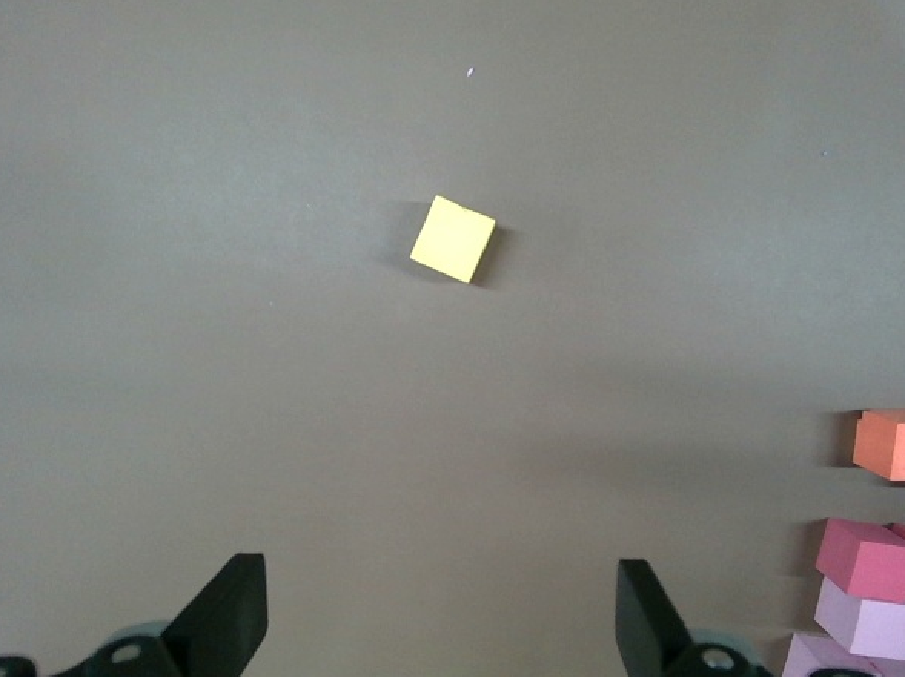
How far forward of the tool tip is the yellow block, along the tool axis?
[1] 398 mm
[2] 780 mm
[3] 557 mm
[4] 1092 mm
1
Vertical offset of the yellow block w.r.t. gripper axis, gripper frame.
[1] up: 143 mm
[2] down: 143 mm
1
